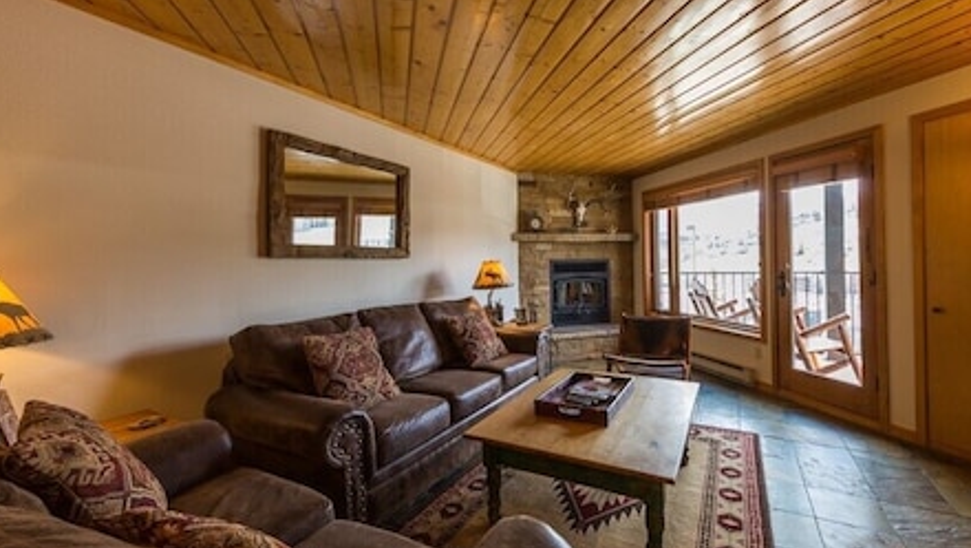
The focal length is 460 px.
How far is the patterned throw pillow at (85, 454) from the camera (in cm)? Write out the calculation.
Edges: (24, 404), (167, 509)
Physical size ≈ 39.5 cm
Size in the image = √((167 − 24)² + (509 − 404)²) = 177 px
Depth = focal length × physical size / size in the image = 460 × 39.5 / 177 = 102.7 cm
